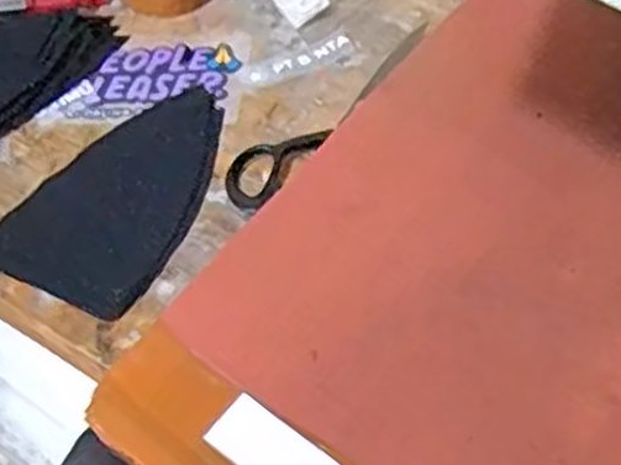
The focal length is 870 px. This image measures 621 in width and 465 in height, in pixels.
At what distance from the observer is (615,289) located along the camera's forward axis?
38.5 cm

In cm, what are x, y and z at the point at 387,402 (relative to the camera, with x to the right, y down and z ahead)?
(3.2, 7.0, 35.7)

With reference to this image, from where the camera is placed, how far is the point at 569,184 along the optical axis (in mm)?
419

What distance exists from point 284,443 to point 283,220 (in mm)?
103

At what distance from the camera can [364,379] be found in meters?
0.36

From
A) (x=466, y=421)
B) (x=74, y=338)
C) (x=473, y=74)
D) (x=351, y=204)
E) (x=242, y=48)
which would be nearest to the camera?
(x=466, y=421)

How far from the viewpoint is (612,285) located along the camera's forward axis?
38.6cm

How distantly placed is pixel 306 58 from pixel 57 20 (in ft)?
0.65

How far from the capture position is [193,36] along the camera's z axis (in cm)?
68.7

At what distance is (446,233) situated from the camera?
0.40m

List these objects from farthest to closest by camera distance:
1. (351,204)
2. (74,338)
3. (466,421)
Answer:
(74,338) → (351,204) → (466,421)

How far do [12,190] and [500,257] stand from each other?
1.180 ft

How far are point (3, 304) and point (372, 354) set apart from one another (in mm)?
297

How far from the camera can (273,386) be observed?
14.10 inches

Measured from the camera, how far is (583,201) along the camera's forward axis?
413 millimetres

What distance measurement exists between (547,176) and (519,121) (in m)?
0.03

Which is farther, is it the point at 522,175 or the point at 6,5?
the point at 6,5

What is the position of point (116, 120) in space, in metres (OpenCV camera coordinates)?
(-0.141, -0.082, 0.638)

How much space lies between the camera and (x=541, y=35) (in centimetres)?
46.2

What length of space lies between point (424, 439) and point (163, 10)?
0.47m

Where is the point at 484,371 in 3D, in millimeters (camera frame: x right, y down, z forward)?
(73, 59, 366)

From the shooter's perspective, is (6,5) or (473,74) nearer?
(473,74)

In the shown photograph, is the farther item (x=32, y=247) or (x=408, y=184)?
(x=32, y=247)
